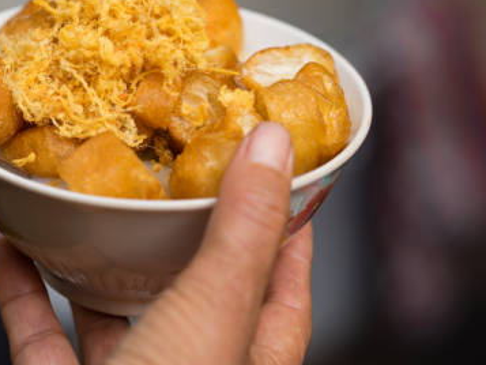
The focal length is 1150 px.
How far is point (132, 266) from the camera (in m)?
0.32
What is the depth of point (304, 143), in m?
0.32
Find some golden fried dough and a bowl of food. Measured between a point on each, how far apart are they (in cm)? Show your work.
Golden fried dough: pixel (109, 170), depth ≈ 30.9 cm
Bowl of food: pixel (135, 121), depth ≈ 33.4 cm
Offset across the image ≈ 1.5 cm
Depth offset = 33.4 − 30.9 = 2.5 cm
Straight-line distance = √(offset across the image² + depth offset²) = √(1.5² + 2.5²) = 2.9 cm
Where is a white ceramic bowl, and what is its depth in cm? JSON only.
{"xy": [123, 229], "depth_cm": 30.8}
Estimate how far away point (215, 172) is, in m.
0.31
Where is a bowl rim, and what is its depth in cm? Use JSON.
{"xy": [151, 203], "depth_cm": 30.1}
